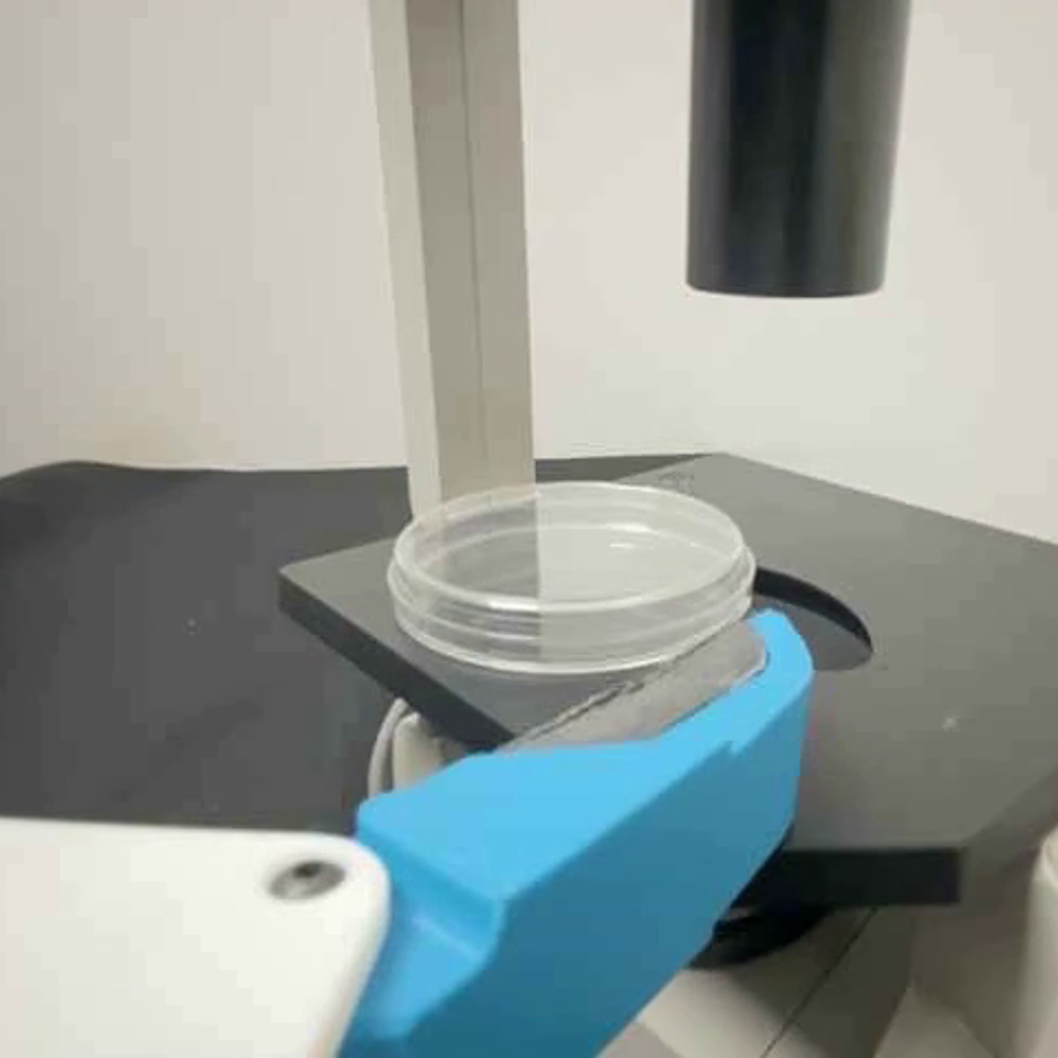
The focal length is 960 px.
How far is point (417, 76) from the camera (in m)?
0.280
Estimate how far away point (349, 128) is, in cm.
89.1
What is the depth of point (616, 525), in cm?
26.9
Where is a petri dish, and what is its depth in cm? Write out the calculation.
Pixel: (567, 578)
Opposite edges: (389, 578), (752, 578)
Apparent span = 752 − 389 = 363 px
True span ≈ 8.7 cm
Depth = focal length × true span / apparent span = 960 × 8.7 / 363 = 23.0 cm
